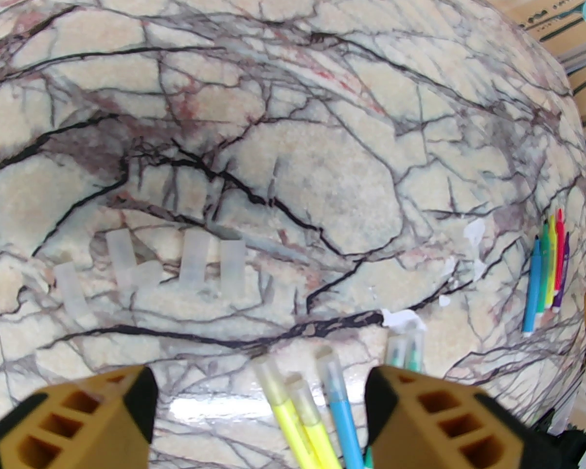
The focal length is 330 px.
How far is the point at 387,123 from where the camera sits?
24.5 cm

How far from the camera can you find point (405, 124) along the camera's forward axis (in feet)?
0.824

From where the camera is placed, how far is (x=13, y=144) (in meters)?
0.156

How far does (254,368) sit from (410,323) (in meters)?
0.129

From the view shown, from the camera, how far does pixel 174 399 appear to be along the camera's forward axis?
18.8 centimetres

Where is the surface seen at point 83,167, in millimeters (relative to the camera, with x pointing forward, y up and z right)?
(175, 43, -135)

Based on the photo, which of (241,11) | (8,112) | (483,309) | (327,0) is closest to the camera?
(8,112)

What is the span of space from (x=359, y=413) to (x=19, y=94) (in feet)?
1.210

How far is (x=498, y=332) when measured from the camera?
11.28 inches

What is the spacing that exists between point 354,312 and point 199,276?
11.3cm

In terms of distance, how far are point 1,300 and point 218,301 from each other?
16.2 centimetres

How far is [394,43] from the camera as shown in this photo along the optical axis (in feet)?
0.841

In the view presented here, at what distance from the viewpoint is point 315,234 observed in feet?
0.728

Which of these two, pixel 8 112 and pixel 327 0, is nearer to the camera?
pixel 8 112

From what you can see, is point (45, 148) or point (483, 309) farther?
point (483, 309)

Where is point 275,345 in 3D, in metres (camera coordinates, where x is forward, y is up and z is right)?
(0.211, -0.075, -0.011)

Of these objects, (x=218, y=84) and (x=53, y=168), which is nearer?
(x=53, y=168)

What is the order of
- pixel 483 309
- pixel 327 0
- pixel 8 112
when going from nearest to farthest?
pixel 8 112 → pixel 327 0 → pixel 483 309

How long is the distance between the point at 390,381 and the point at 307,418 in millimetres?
154

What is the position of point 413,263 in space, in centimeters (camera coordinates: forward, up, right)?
(24.7, -2.4, 9.7)

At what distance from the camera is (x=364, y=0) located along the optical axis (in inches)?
9.86

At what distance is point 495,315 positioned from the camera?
28.4cm

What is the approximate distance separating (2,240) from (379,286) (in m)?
0.279
